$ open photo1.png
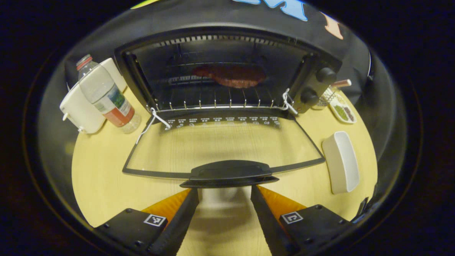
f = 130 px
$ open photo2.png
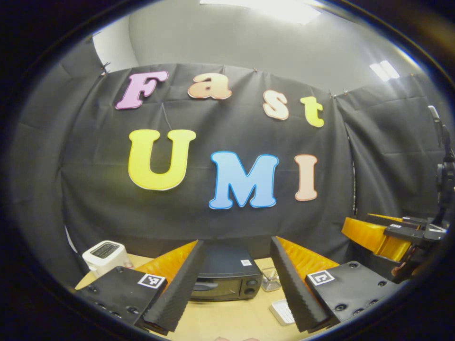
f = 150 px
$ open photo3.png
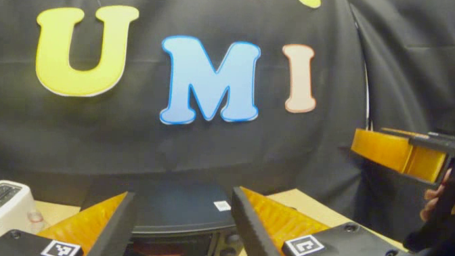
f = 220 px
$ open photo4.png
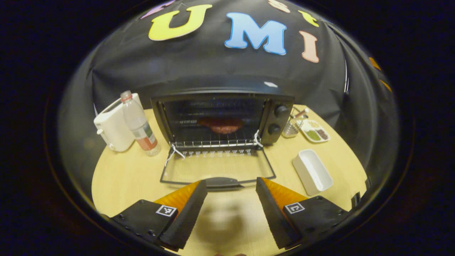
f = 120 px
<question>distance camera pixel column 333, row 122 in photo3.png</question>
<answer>Maybe 963 mm.</answer>
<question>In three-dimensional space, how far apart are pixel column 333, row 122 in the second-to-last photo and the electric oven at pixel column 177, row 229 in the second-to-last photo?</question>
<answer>About 877 mm apart.</answer>
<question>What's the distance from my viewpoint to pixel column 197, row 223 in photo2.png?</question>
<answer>About 728 mm.</answer>
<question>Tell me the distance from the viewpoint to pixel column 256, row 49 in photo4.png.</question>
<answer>Around 428 mm.</answer>
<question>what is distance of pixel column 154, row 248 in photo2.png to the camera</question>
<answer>677 mm from the camera.</answer>
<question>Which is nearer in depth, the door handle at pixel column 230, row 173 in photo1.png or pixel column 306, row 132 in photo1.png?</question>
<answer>That would be the door handle at pixel column 230, row 173 in photo1.png.</answer>
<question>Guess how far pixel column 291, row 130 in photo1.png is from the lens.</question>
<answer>Depth: 226 mm.</answer>
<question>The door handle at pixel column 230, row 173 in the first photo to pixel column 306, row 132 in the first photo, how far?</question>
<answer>203 mm</answer>
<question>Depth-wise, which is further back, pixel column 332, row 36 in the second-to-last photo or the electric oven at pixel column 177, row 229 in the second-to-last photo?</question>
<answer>I think pixel column 332, row 36 in the second-to-last photo.</answer>
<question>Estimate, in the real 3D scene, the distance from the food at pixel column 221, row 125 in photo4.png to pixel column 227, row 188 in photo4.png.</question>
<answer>Around 186 mm.</answer>
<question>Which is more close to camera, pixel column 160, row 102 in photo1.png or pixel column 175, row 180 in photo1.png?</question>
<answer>That would be pixel column 175, row 180 in photo1.png.</answer>
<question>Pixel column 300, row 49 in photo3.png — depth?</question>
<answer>Roughly 837 mm.</answer>
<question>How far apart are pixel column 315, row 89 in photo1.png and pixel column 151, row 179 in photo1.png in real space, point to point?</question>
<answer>It comes to 349 mm.</answer>
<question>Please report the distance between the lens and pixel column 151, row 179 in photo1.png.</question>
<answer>It's roughly 160 mm from the lens.</answer>
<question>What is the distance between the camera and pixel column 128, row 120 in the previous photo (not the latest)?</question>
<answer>Roughly 619 mm.</answer>
